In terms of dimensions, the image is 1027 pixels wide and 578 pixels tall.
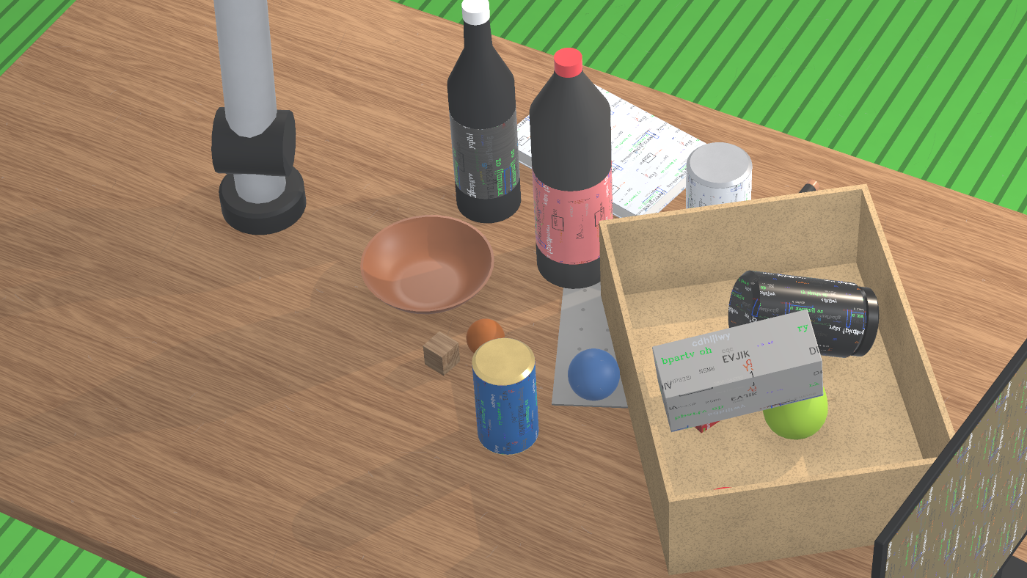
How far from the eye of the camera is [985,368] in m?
2.837

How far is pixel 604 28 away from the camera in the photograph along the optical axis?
461.1cm

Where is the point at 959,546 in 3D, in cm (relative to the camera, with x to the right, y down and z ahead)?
(39.7, 23.0, 231.3)

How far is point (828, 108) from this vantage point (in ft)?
14.577

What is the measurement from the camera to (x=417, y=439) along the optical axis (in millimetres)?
2802

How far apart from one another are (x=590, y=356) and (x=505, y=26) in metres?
1.912

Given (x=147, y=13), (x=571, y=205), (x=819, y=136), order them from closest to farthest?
(x=571, y=205) → (x=147, y=13) → (x=819, y=136)

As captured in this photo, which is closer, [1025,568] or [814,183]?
[1025,568]

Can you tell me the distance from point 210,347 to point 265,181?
0.698 ft

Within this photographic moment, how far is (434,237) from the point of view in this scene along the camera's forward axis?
298.7cm

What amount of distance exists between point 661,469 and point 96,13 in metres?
1.118

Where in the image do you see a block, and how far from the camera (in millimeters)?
(441, 353), 2845 millimeters

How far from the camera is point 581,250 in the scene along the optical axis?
2.897 meters

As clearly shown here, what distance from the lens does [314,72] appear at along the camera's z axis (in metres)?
3.216

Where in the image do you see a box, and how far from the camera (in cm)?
(739, 370), 264.5 cm

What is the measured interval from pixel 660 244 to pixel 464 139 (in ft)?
0.837

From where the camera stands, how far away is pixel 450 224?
117.34 inches

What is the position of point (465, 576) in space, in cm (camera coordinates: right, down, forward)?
(-4.9, 29.6, 267.2)
